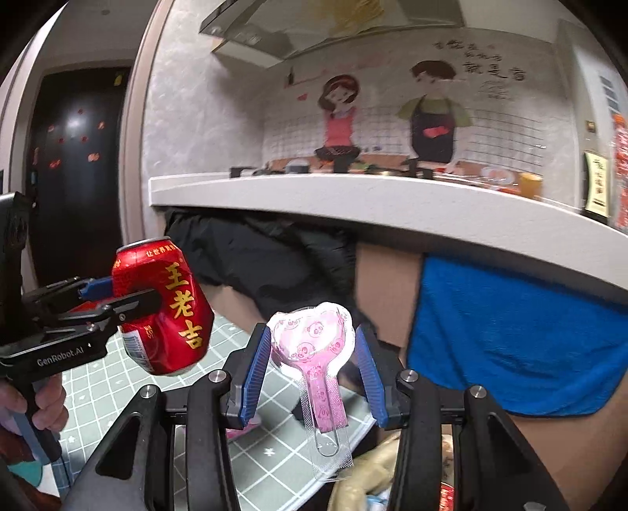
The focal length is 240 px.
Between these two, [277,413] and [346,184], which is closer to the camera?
[346,184]

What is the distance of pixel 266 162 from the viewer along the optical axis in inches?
45.29

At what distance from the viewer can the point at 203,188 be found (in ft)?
1.527

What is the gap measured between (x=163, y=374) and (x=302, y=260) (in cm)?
23.1

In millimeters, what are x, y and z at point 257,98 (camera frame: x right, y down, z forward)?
(-286, -871, 1004)

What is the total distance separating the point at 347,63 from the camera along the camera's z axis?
73.2 cm

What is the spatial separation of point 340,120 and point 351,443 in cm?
101.9

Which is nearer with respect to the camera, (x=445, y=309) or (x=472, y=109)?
(x=445, y=309)

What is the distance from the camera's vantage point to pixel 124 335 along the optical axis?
139mm

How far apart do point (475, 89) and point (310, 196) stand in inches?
29.84

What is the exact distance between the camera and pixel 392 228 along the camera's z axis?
0.267m

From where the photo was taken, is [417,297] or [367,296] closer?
[417,297]

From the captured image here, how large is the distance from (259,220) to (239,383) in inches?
13.60

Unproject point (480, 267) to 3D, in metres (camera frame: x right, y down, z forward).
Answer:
(0.175, 0.001, 0.208)

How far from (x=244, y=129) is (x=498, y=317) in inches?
47.99

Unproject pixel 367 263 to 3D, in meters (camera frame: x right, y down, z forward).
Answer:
(0.069, -0.004, 0.300)

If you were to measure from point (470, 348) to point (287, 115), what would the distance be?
1163mm

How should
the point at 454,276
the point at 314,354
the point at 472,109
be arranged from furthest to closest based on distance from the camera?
the point at 472,109
the point at 454,276
the point at 314,354

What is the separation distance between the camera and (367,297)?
1.020 feet

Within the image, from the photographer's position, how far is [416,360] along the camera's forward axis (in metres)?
0.270

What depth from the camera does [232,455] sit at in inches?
9.47

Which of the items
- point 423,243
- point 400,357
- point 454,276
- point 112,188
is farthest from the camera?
point 112,188

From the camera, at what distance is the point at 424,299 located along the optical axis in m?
0.250
